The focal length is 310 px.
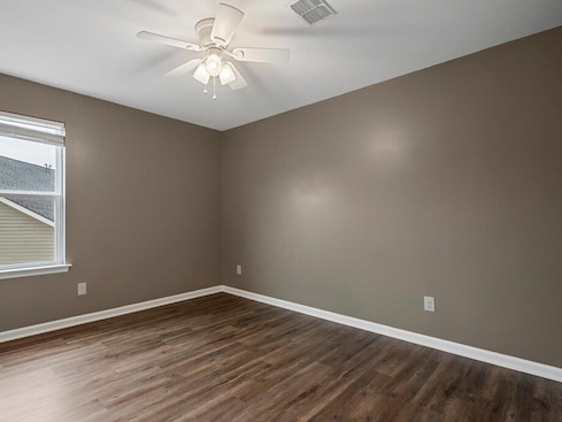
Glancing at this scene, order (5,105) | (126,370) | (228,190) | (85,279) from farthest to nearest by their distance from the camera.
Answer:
1. (228,190)
2. (85,279)
3. (5,105)
4. (126,370)

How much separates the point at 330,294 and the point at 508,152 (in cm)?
206

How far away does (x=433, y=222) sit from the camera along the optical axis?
291cm

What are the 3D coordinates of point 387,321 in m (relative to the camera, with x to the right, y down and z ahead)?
(1.03, 1.09, 3.13)

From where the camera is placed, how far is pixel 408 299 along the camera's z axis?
302 cm

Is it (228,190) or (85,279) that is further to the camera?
(228,190)

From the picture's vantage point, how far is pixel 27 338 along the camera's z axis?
2.67 metres

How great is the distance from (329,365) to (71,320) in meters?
2.66

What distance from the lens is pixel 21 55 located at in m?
2.39

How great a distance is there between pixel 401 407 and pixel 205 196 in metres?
3.48

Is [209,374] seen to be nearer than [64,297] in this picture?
Yes

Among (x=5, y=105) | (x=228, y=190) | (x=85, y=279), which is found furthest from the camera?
(x=228, y=190)

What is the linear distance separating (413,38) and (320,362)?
260 centimetres

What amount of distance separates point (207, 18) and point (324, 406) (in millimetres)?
2608

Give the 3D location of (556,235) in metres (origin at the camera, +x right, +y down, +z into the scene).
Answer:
(1.93, 0.18, 2.41)

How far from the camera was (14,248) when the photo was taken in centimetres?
277

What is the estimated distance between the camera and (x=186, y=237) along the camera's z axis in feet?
13.9

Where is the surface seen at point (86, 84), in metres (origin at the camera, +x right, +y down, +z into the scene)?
(-1.96, -1.27, 2.98)

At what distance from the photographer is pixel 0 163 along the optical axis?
8.87 feet

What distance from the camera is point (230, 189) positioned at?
4.63 meters

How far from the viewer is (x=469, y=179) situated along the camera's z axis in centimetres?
274

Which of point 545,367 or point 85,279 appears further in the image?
point 85,279

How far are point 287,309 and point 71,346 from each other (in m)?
2.34
